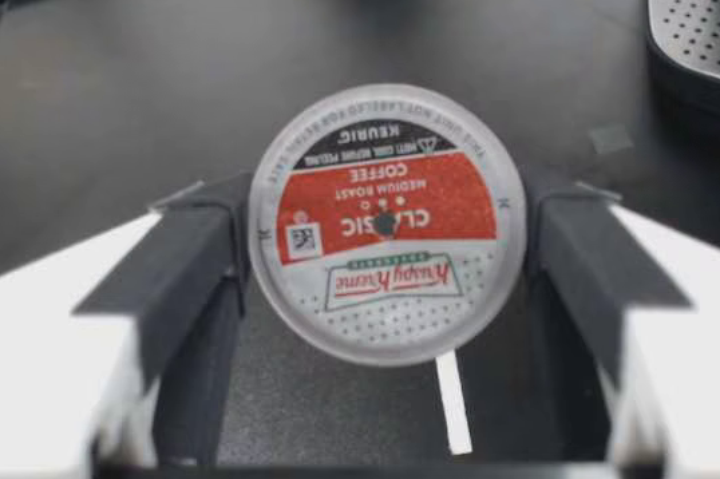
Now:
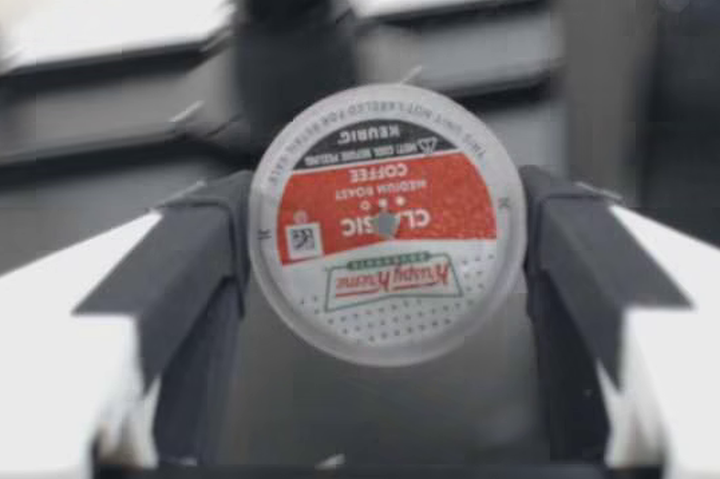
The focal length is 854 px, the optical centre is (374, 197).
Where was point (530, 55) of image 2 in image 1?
out of view
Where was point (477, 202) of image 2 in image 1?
moved
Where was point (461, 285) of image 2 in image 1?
moved
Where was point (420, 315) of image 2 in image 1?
moved
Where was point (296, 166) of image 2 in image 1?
moved
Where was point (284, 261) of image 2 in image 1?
moved
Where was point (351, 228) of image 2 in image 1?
moved
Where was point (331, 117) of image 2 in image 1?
moved
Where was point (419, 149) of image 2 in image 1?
moved
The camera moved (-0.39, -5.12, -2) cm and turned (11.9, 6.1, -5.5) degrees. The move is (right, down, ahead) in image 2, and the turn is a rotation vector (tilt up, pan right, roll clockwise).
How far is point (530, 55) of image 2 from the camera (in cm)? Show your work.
Match in image 1: out of view, so can't triangulate
Depth by eye: about 81.7 cm
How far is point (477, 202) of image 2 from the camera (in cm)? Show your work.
Match in image 1: it moved, so can't triangulate
Depth by eye: about 11.3 cm
